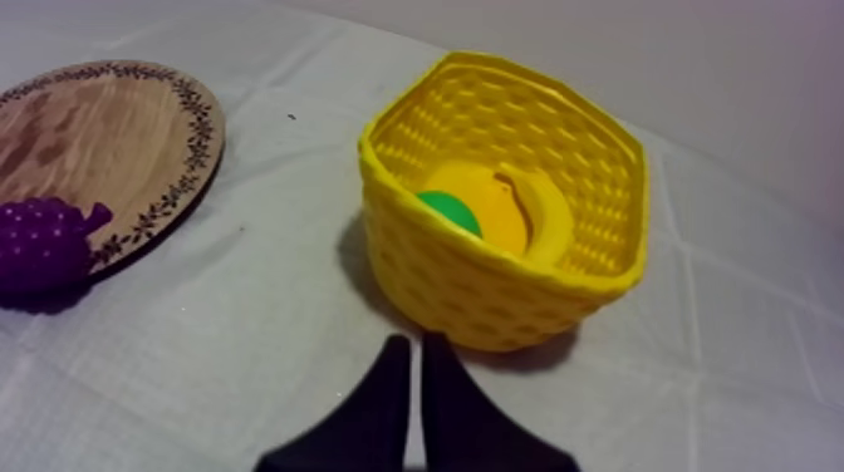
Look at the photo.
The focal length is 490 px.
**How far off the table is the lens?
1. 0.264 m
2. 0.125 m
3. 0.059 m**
1

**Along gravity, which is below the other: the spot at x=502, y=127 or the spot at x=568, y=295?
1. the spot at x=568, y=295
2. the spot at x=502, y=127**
2

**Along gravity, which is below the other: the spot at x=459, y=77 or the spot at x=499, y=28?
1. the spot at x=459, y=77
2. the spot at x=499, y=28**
2

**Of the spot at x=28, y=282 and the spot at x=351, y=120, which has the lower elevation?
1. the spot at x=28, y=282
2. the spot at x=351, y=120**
2

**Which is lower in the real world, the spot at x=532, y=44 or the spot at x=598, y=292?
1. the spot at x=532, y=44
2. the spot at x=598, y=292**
1

